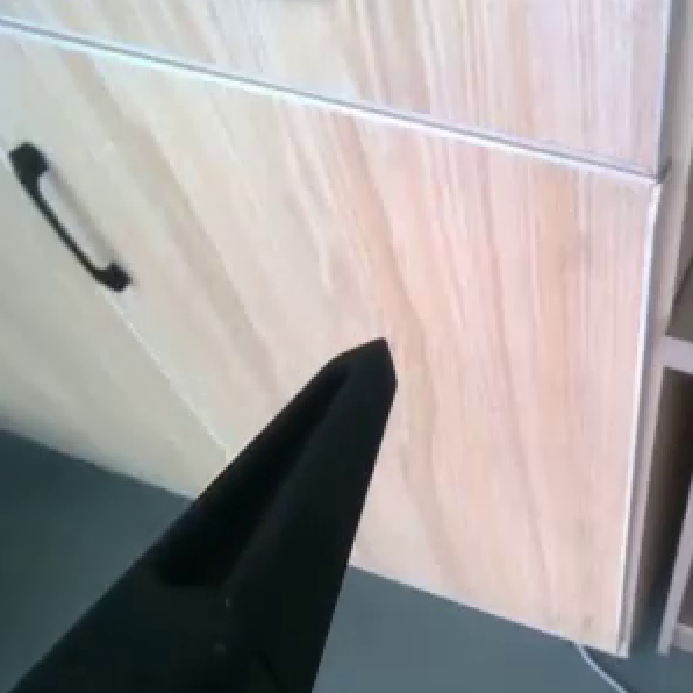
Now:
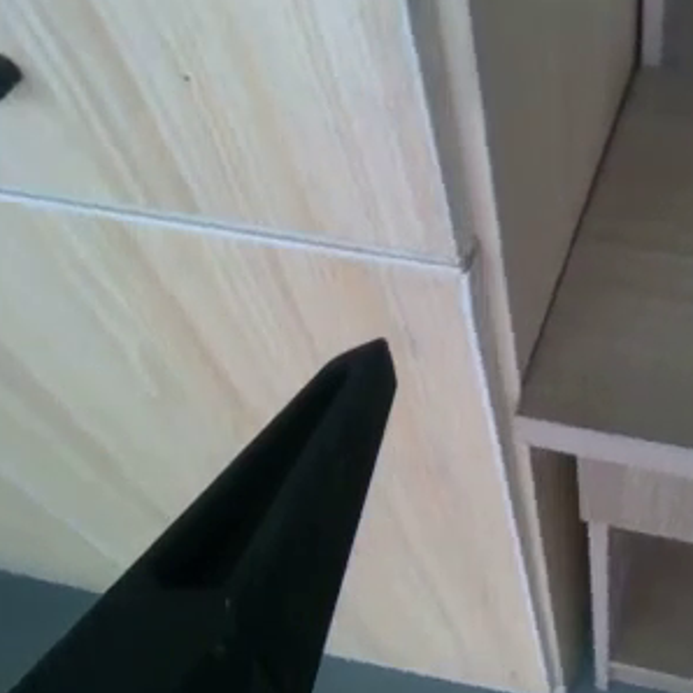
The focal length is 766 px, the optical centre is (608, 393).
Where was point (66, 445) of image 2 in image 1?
[226, 342]
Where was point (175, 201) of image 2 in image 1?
[411, 98]
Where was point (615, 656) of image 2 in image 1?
[683, 617]
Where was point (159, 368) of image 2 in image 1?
[342, 265]
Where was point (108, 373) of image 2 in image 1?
[292, 268]
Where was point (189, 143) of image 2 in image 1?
[441, 43]
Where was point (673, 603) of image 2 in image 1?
out of view
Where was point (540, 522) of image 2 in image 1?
[655, 454]
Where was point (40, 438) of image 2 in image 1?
[205, 334]
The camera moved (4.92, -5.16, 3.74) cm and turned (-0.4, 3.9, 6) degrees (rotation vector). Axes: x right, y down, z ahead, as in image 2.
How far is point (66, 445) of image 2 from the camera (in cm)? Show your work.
Same point in image 1: (226, 342)
Lens distortion: small
Corrected for the turn = (226, 342) rotated by (0.4, -3.9, -6) degrees = (155, 379)
Disparity in x = 155 - 66 = 89 px
Pixels from centre = 155 - 608 = -453 px
Depth = (focal length * move right - pixels from centre * move ahead) / disparity = (766 * 4.92 - (-453) * 3.74) / 89 = (3768.72 - (-1694.22)) / 89 = 5462.94 / 89 = 61.4 cm
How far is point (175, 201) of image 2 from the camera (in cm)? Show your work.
Same point in image 1: (411, 98)
Lens distortion: small
Corrected for the turn = (411, 98) rotated by (0.4, -3.9, -6) degrees = (323, 111)
Disparity in x = 323 - 175 = 148 px
Pixels from centre = 323 - 608 = -285 px
Depth = (focal length * move right - pixels from centre * move ahead) / disparity = (766 * 4.92 - (-285) * 3.74) / 148 = (3768.72 - (-1065.9)) / 148 = 4834.62 / 148 = 32.7 cm
